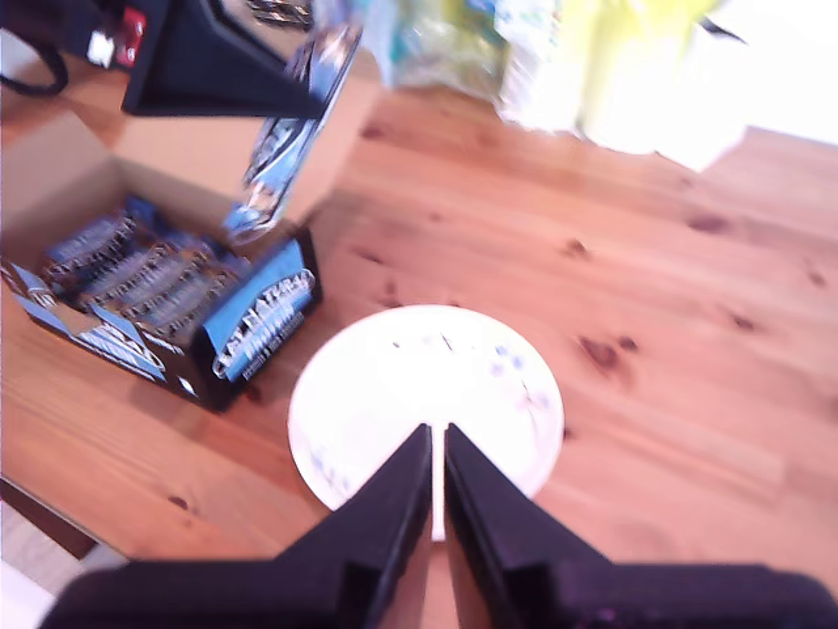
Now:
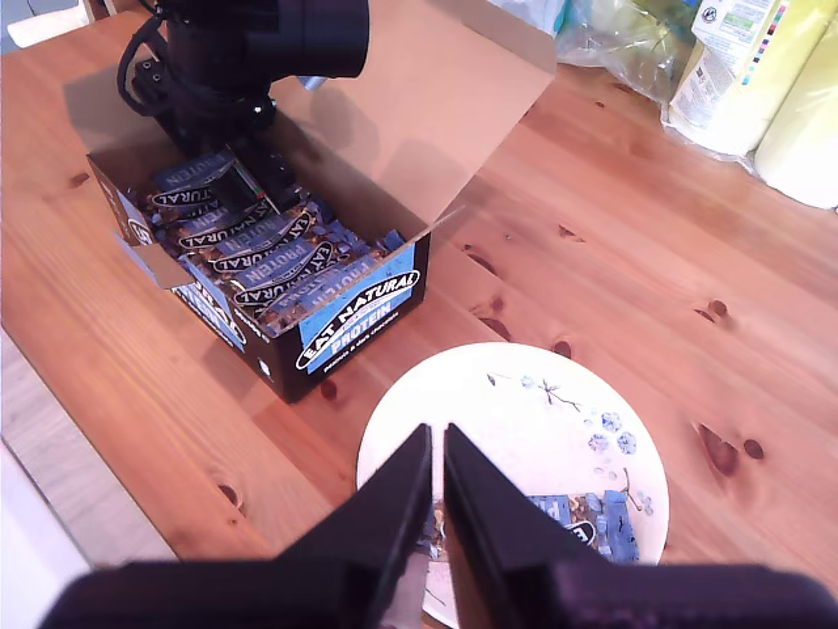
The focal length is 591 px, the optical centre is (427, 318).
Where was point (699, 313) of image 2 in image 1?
[561, 253]
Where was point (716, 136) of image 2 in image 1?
[544, 114]
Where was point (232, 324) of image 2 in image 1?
[146, 352]
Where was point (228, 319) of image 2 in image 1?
[141, 348]
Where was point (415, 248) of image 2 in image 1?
[300, 248]
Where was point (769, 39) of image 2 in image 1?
[556, 22]
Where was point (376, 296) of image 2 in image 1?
[274, 297]
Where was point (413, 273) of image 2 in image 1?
[304, 271]
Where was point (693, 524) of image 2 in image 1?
[589, 411]
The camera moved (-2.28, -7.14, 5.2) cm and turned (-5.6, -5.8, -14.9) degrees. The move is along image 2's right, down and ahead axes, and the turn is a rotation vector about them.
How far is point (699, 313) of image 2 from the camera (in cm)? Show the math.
Same point in image 1: (561, 253)
Lens distortion: small
Corrected for the turn = (561, 253) rotated by (5.6, 5.8, 14.9) degrees = (648, 238)
Parallax in y = 238 - 313 = -75 px
Pixels from centre = 238 - 318 = -80 px
Depth = (focal length * move down - pixels from centre * move ahead) / parallax = (591 * (-7.14) - (-80) * 5.2) / (-75) = (-4219.74 - (-416)) / (-75) = -3803.74 / (-75) = 50.7 cm
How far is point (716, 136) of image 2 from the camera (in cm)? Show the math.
Same point in image 1: (544, 114)
Lens distortion: small
Corrected for the turn = (544, 114) rotated by (5.6, 5.8, 14.9) degrees = (673, 88)
Parallax in y = 88 - 136 = -48 px
Pixels from centre = 88 - 318 = -230 px
Depth = (focal length * move down - pixels from centre * move ahead) / parallax = (591 * (-7.14) - (-230) * 5.2) / (-48) = (-4219.74 - (-1196)) / (-48) = -3023.74 / (-48) = 63.0 cm
